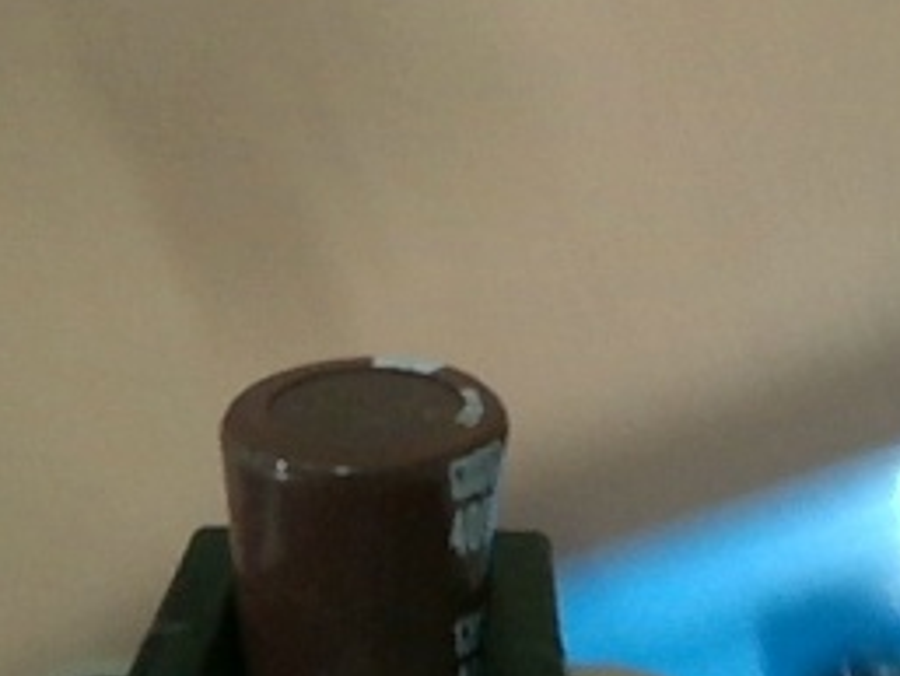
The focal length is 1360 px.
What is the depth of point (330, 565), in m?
0.13
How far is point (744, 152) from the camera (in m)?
0.26
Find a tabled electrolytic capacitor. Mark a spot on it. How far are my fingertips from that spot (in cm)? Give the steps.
Where the fingertips would meet: pixel (367, 657), depth ≈ 16.4 cm
Tabled electrolytic capacitor: pixel (358, 464), depth ≈ 12.5 cm
Ahead = object depth - fingertip depth = 12.5 - 16.4 = -3.9 cm
Right of the fingertips ≈ 0.2 cm
Down from the fingertips ≈ -3.3 cm
Total distance = √(ahead² + right² + down²) = √((-3.9)² + 0.2² + (-3.3)²) = 5.1 cm
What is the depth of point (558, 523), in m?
0.27
